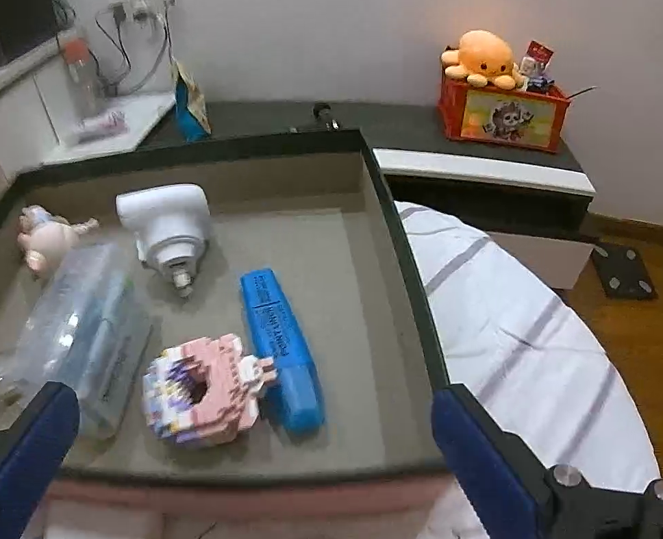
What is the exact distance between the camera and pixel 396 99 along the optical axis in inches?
46.45

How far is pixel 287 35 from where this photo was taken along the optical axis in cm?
105.9

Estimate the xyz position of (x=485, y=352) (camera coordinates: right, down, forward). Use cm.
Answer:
(8.8, 4.6, 22.4)

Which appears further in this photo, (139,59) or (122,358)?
(139,59)

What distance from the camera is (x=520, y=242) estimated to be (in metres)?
1.01

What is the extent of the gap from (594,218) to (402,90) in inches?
34.91

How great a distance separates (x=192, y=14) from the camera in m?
1.01

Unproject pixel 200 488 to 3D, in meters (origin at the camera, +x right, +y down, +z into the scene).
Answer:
(-0.042, 0.076, 0.126)

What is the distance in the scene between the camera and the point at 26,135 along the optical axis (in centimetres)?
87.5

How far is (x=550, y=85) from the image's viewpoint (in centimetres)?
96.1

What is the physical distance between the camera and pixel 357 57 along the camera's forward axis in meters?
1.10

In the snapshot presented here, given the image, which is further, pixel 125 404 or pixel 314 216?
pixel 314 216

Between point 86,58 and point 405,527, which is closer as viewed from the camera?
point 405,527

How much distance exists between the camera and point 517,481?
7.1cm

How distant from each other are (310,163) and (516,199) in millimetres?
819

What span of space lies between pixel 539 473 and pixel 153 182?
30.1 cm

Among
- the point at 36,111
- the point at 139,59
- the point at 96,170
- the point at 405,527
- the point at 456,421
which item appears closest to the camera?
the point at 456,421

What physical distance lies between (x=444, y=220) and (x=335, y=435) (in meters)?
0.18

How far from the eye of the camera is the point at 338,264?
0.27m

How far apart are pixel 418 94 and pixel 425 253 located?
1038mm

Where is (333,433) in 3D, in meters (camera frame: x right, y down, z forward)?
(0.003, 0.078, 0.192)

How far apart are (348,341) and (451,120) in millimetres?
935

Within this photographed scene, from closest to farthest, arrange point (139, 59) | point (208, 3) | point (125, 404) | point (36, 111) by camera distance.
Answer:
point (125, 404)
point (36, 111)
point (208, 3)
point (139, 59)
